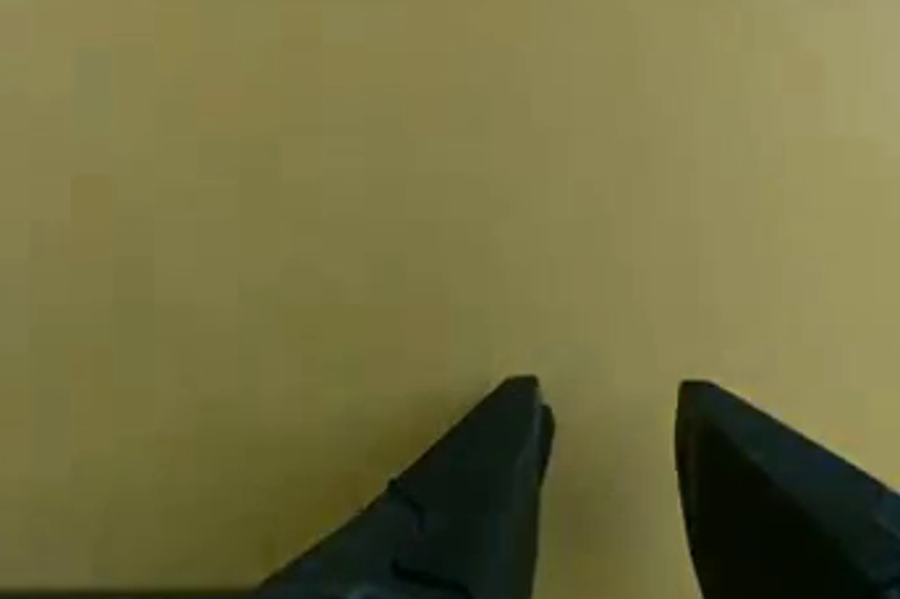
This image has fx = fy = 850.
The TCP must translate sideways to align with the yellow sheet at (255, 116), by 43 mm to the left.
